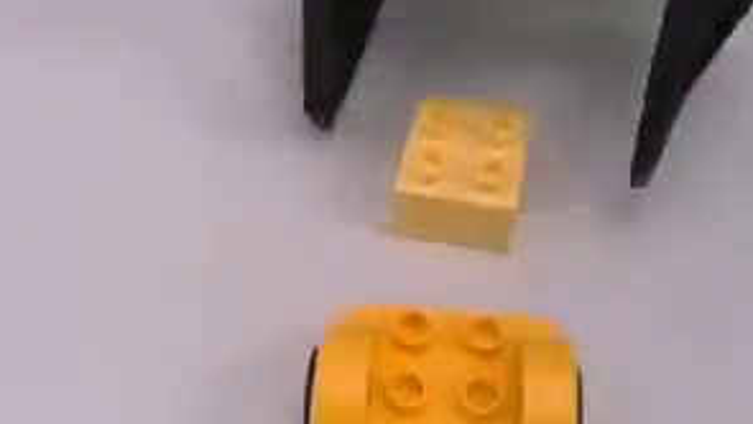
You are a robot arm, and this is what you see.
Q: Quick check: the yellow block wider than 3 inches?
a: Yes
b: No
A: b
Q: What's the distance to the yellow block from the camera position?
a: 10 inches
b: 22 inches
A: a
